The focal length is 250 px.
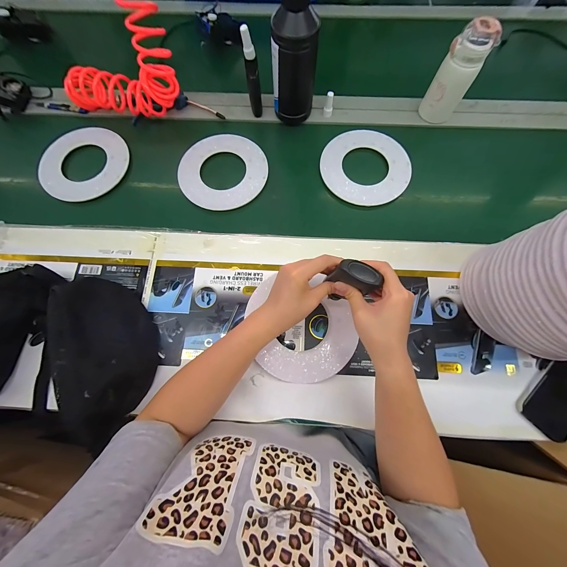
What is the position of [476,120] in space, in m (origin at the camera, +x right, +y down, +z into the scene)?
(0.465, -0.391, 0.601)

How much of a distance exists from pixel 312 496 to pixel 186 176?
58.9cm

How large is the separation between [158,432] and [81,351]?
17.2 centimetres

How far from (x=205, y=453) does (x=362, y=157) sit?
60.7cm

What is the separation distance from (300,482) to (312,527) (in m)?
0.04

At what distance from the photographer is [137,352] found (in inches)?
16.48

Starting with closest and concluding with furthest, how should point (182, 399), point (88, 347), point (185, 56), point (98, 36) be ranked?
point (182, 399) < point (88, 347) < point (185, 56) < point (98, 36)

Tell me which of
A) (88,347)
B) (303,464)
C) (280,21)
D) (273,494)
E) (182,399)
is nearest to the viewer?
(273,494)

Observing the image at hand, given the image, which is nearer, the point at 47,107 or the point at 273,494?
the point at 273,494

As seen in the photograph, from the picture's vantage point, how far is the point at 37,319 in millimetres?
464

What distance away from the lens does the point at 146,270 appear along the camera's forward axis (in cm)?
49.3

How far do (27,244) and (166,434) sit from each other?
1.776ft

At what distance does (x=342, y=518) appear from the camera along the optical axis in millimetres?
234

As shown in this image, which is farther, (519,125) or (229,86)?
(229,86)

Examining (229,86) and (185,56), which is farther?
(229,86)

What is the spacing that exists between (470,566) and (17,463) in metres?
0.67

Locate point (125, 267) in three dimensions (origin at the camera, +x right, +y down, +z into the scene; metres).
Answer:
(-0.313, -0.032, 0.495)

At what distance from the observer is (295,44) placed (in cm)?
44.9

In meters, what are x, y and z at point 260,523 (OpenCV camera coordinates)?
(-0.021, 0.218, 0.227)

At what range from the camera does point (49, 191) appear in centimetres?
53.0

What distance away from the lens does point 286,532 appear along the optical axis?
0.738ft

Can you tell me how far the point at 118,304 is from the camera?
0.45 m

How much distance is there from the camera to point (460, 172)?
90.6cm
